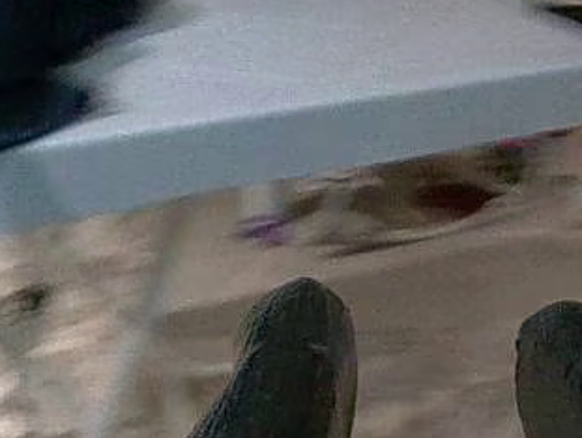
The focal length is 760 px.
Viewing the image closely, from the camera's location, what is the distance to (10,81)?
1.237ft

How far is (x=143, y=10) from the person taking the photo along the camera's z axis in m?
0.556

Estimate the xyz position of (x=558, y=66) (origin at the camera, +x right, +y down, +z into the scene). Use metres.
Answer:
(0.155, -0.088, 0.435)

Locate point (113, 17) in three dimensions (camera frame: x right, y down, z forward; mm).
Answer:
(-112, -127, 516)

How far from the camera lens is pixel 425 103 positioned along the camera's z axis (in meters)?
0.417

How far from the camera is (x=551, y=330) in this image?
89 mm

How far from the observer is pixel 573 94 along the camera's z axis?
0.434 metres

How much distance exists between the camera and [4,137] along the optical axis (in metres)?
0.353

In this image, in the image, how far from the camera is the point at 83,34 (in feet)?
1.572

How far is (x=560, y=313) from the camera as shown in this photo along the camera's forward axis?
0.096m

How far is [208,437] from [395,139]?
0.366 m

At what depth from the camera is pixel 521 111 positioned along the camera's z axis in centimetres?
43.1

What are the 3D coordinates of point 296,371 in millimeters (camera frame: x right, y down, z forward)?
(1, 15, 72)
